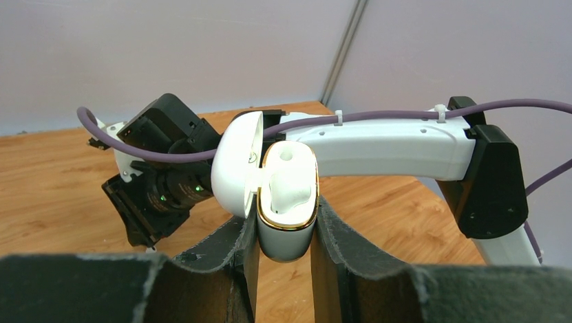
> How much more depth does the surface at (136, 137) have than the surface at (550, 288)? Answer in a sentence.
Subtracting the depth of the surface at (550, 288) from that of the surface at (136, 137) gives 10.1 in.
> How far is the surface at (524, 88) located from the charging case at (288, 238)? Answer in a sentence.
Measured point to point, the surface at (524, 88) and the charging case at (288, 238) are 30.6 in apart.
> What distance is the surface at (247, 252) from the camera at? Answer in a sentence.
The surface at (247, 252) appears at a camera distance of 3.3 in.
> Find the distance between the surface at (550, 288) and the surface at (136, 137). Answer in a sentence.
The real-world distance between the surface at (550, 288) and the surface at (136, 137) is approximately 12.3 in.
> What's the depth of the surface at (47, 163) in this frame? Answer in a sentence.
The z-distance from the camera to the surface at (47, 163) is 21.2 in.
